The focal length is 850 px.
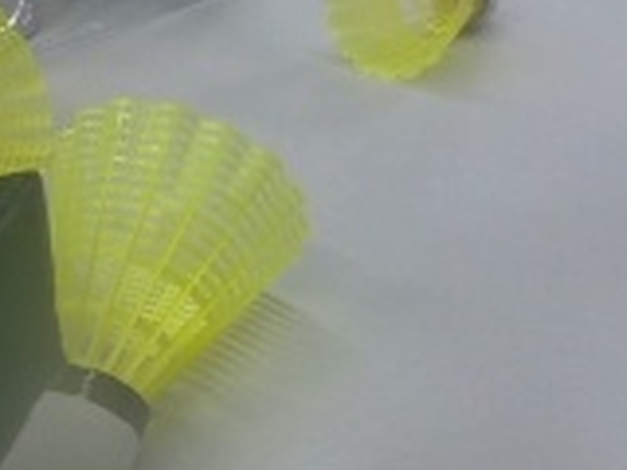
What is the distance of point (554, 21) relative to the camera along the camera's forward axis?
1.237 feet

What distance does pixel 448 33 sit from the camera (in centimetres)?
32.6

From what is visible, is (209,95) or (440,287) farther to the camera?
(209,95)

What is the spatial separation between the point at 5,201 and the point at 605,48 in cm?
31.8

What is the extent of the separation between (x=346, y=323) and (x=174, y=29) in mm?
223

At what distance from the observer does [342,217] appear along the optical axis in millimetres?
259

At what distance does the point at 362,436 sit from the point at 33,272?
0.380ft

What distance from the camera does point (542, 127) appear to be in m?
0.298

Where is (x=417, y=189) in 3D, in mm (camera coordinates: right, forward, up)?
(33, 269, 15)

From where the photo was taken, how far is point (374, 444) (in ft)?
0.612

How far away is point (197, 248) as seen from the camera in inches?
7.52

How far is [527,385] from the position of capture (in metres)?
0.197

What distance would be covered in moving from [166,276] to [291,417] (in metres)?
0.042

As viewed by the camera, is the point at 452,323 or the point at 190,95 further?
the point at 190,95

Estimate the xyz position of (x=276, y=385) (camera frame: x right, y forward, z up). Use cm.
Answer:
(-0.8, 20.3, -3.4)

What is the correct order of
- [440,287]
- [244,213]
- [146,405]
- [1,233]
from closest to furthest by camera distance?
[1,233] < [146,405] < [244,213] < [440,287]

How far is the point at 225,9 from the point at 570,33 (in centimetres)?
16.4

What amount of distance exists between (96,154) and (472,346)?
0.099 meters

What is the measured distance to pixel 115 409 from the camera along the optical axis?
167mm

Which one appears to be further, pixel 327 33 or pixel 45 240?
pixel 327 33

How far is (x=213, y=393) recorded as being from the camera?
203 millimetres

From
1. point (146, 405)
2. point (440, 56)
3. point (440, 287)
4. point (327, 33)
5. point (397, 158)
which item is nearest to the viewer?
point (146, 405)

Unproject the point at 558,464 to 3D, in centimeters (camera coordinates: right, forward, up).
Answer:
(5.1, 17.9, -4.7)
